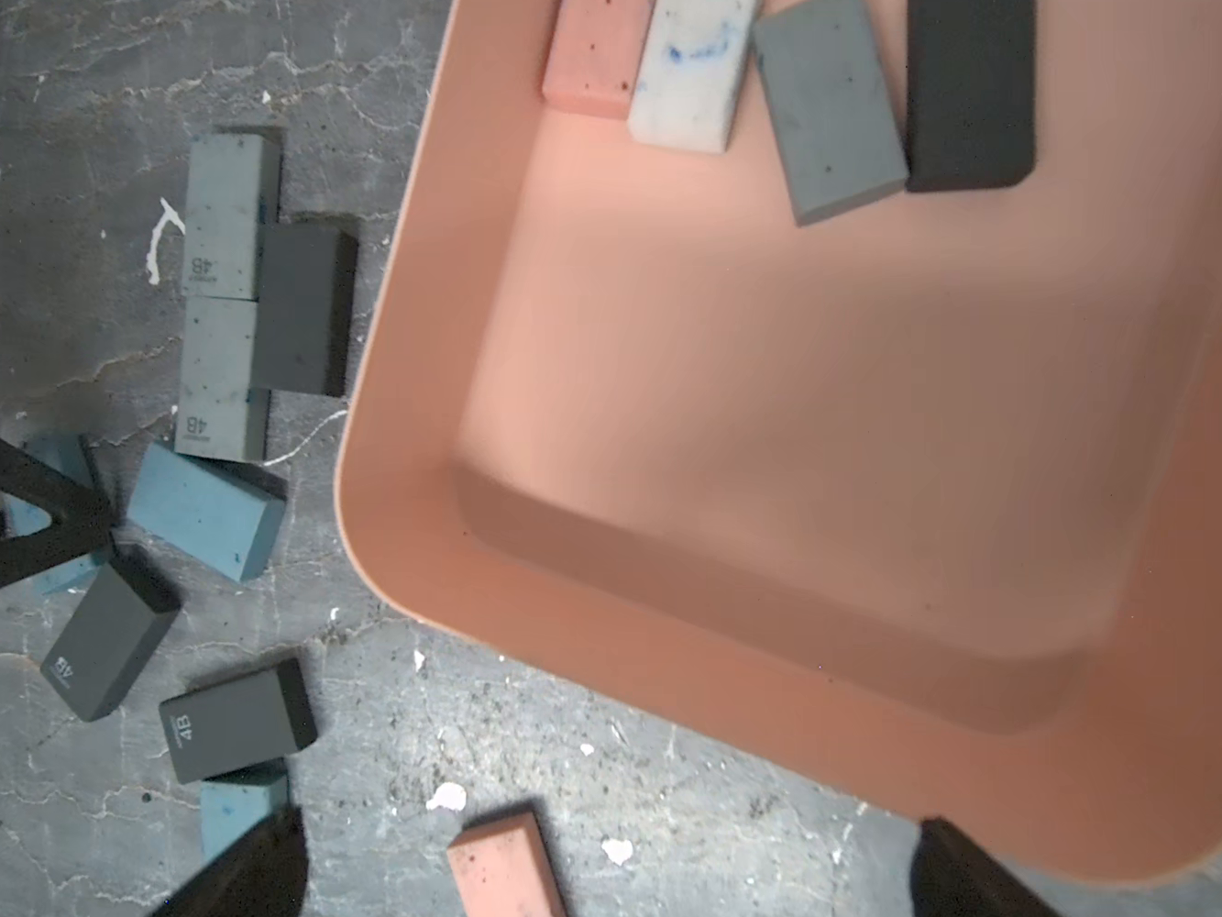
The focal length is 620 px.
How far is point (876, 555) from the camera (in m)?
0.16
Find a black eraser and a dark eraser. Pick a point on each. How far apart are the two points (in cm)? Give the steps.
Black eraser: at (106, 644), depth ≈ 19.4 cm
Dark eraser: at (235, 724), depth ≈ 18.6 cm
Gap across the image ≈ 5.0 cm
Depth gap = 19.4 − 18.6 = 0.8 cm
Straight-line distance = √(gap across the image² + depth gap²) = √(5.0² + 0.8²) = 5.1 cm
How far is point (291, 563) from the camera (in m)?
0.19
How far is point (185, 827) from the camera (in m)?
0.20
